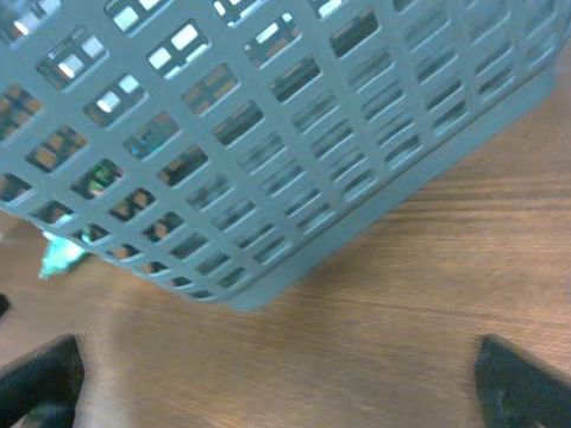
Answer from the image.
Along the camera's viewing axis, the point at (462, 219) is 26.3 centimetres out.
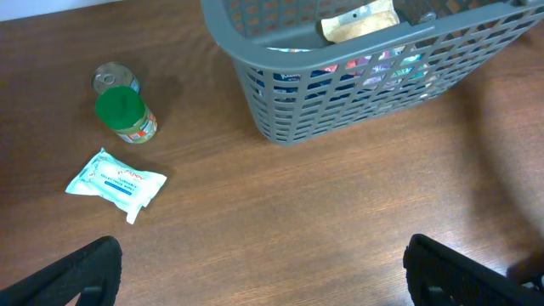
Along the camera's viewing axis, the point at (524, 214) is 44.5 centimetres out.
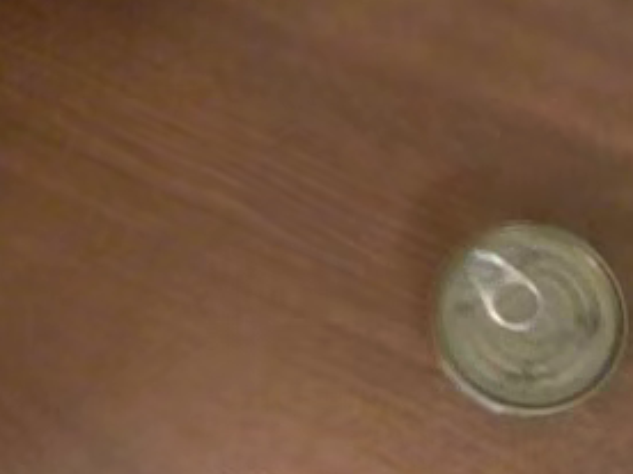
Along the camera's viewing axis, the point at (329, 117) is 36.9 centimetres out.
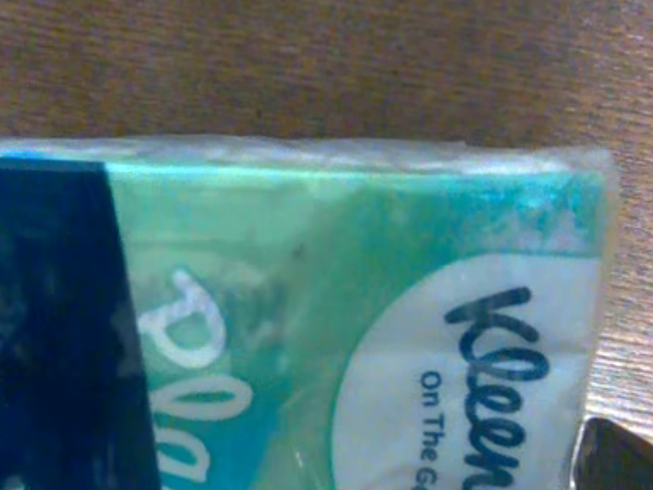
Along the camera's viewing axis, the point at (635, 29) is 9.9 centimetres out.
